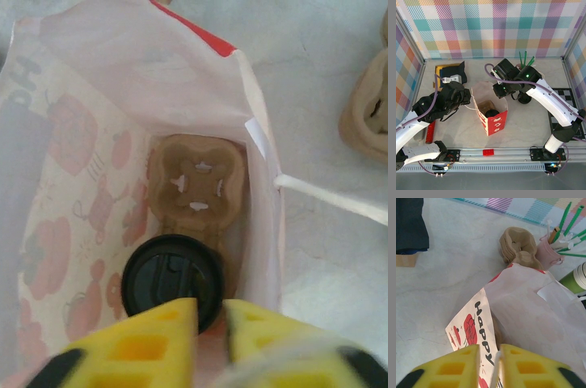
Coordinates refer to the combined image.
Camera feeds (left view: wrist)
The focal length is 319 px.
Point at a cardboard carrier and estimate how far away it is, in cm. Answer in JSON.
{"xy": [197, 181], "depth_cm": 38.3}
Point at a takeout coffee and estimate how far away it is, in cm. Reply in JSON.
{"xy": [169, 275], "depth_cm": 26.0}
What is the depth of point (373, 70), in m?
0.298
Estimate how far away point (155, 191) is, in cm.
36.1
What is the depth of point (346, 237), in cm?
36.8
